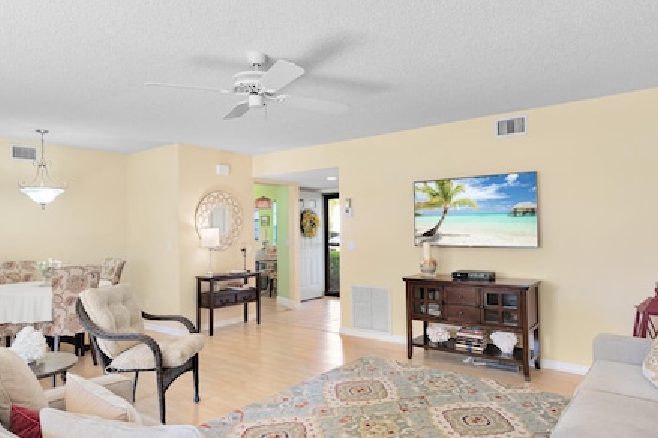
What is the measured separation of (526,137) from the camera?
4.23 metres

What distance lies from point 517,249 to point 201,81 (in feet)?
10.6

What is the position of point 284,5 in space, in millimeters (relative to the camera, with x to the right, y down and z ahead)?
(-227, -1061, 2165)

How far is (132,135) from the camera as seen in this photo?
4.93 metres

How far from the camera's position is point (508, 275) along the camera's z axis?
432 cm

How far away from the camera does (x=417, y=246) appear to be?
4879 mm

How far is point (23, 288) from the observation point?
170 inches

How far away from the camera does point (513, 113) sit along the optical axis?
4.27 m

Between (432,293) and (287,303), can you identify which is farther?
(287,303)

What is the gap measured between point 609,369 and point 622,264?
1482 millimetres

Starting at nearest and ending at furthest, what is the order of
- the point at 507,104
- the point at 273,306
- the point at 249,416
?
the point at 249,416 < the point at 507,104 < the point at 273,306

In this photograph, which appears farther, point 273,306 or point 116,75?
point 273,306

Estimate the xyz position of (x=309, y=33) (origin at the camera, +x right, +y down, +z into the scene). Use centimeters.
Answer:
(-11, -105, 248)

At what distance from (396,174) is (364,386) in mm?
2433

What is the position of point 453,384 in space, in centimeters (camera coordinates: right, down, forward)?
(101, 135, 359)

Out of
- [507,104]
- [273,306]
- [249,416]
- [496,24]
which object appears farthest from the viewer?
[273,306]

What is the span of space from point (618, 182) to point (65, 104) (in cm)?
476

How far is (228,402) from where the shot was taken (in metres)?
3.29

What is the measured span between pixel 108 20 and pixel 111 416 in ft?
6.59

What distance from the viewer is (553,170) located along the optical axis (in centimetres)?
409

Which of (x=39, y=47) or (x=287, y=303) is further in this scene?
(x=287, y=303)

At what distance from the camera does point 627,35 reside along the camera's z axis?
8.65 ft

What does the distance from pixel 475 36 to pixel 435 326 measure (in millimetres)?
2810
